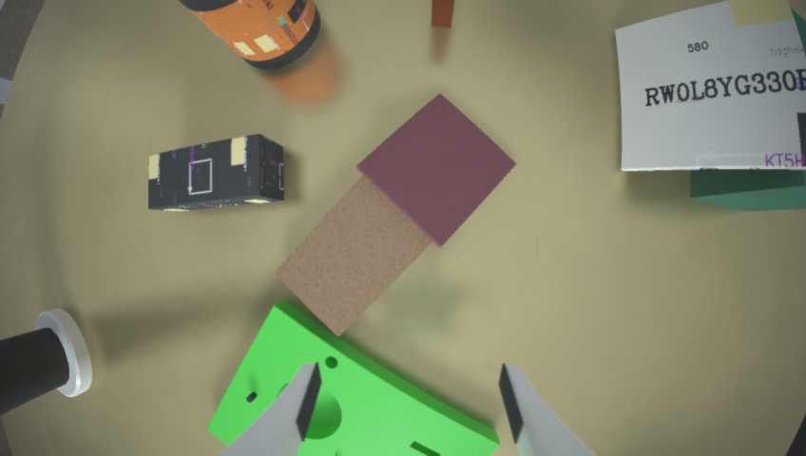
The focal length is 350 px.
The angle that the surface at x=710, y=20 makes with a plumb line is 32 degrees.
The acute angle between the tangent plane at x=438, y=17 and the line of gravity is 0 degrees.
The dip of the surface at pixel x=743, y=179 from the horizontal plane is 90 degrees.
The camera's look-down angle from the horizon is 87 degrees.
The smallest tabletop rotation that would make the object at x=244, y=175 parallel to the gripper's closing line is 4 degrees.
